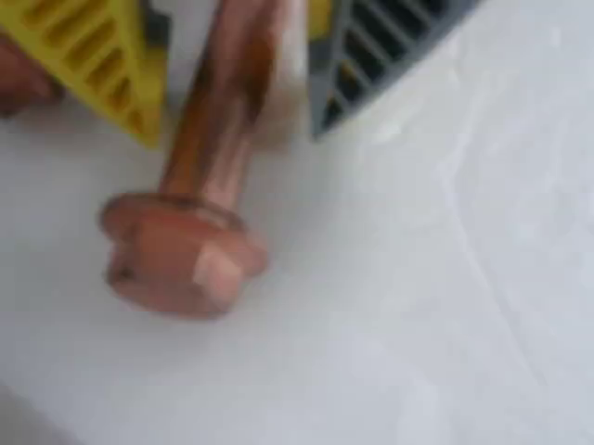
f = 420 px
how about point (300, 85), is it farther than 60 millimetres from the camera
=> yes
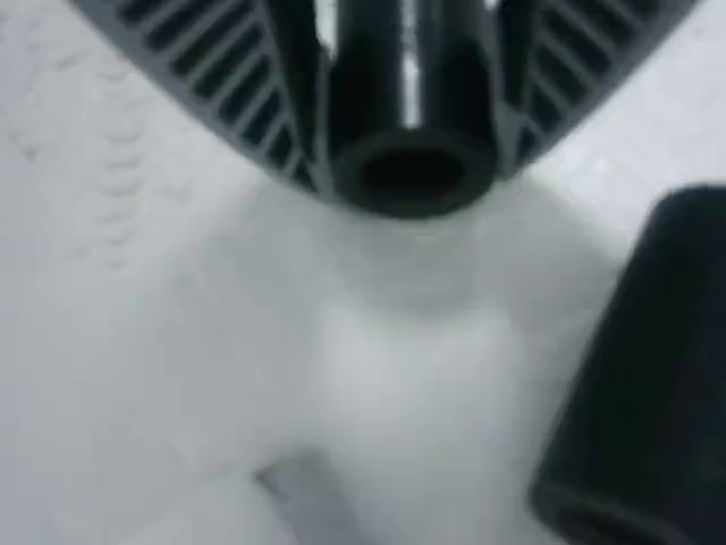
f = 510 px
how about point (551, 93), is it farther than 200 millimetres from the camera
=> no
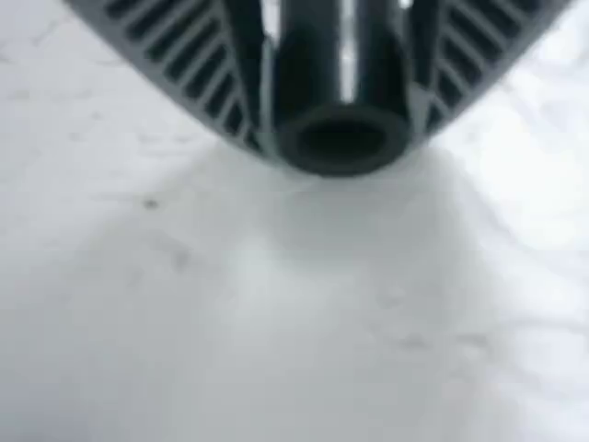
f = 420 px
how about point (313, 76), is it farther than 300 millimetres from the camera
=> no
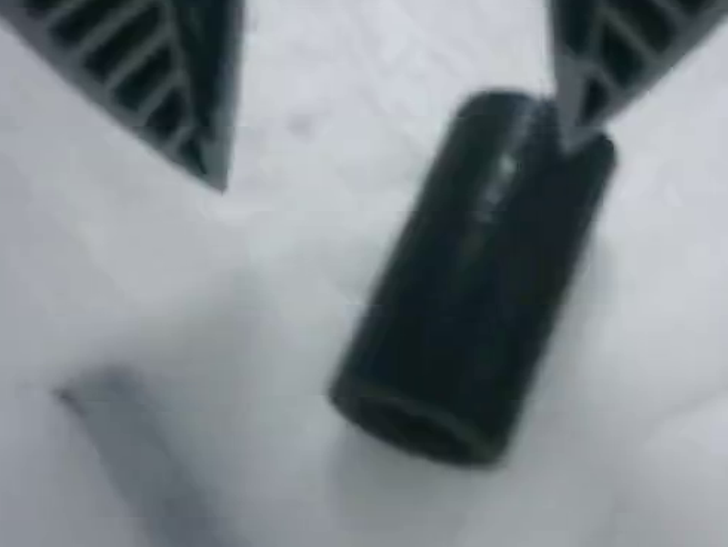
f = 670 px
how about point (605, 40), is it farther than 100 millimetres from the camera
=> no
